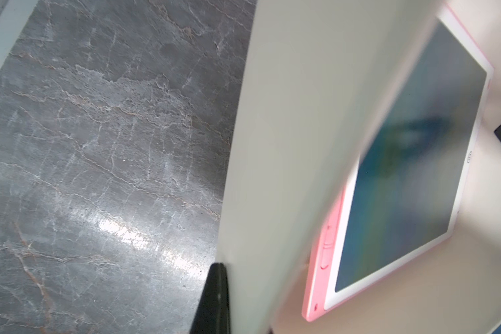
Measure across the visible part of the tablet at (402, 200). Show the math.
True size ≈ 20.3 cm
Endpoints: (349, 298), (482, 53)
Apparent size = sqrt((482 - 349)^2 + (298 - 53)^2) = 279 px
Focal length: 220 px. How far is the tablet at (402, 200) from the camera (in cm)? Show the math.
Depth = focal length * true size / apparent size = 220 * 20.3 / 279 = 16.0 cm
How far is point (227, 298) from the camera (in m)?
0.08
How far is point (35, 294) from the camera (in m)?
0.20
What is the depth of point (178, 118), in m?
0.21
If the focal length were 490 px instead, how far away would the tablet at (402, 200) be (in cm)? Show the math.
Depth = focal length * true size / apparent size = 490 * 20.3 / 279 = 35.7 cm
